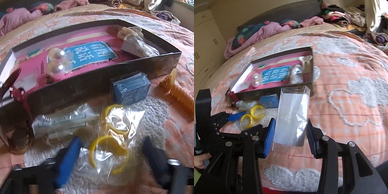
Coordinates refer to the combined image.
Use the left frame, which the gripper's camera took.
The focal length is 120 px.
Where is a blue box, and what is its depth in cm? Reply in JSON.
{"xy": [130, 88], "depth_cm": 12.2}
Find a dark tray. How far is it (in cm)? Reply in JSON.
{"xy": [80, 82], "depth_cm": 11.6}
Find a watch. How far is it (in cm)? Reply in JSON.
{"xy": [18, 129], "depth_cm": 11.0}
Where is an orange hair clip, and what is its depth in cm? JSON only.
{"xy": [182, 98], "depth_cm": 14.2}
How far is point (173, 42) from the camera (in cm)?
25.6
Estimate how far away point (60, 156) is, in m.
0.08
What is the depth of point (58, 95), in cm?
11.5
